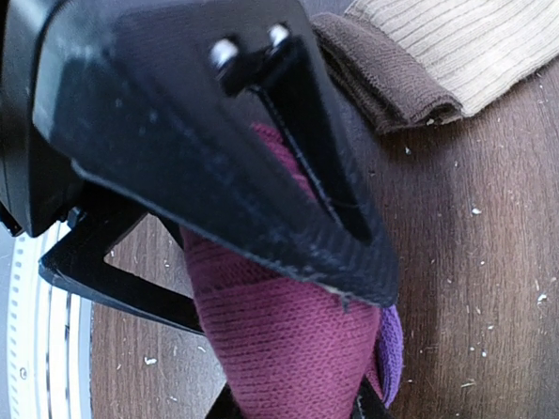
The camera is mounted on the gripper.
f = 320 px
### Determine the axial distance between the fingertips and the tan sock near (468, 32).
It's 52 millimeters.

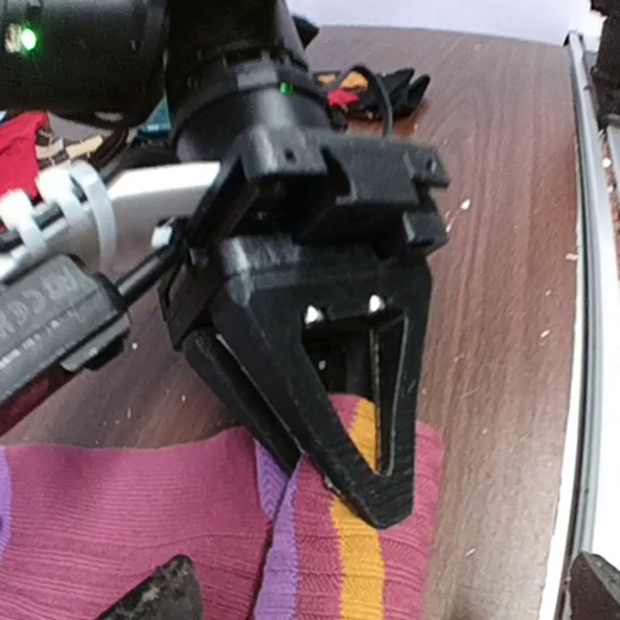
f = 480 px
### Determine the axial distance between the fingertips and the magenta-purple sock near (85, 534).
It's 34 millimeters.

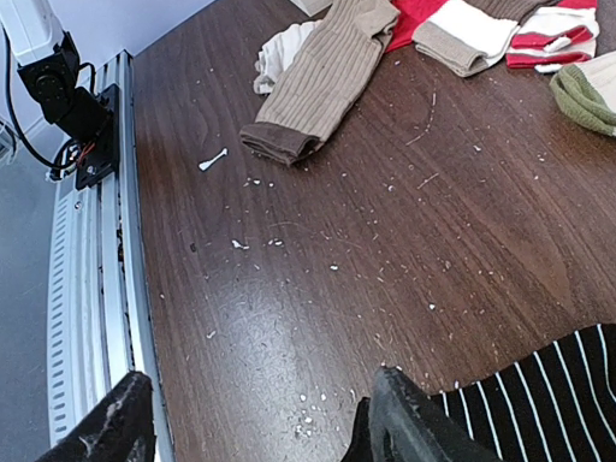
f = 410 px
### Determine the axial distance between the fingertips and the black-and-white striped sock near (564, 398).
It's 25 millimeters.

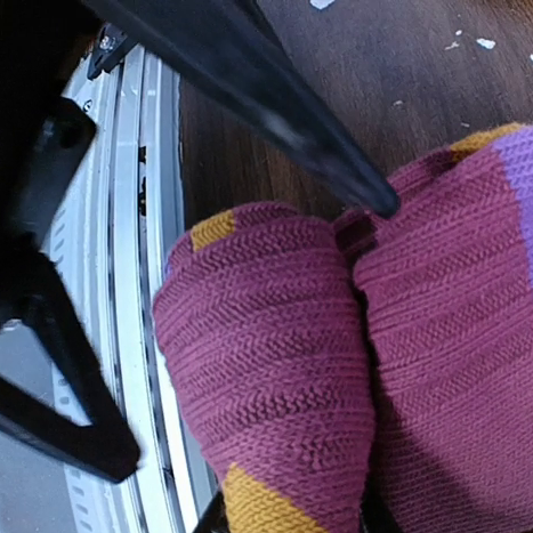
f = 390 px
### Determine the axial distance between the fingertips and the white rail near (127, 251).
It's 99 millimeters.

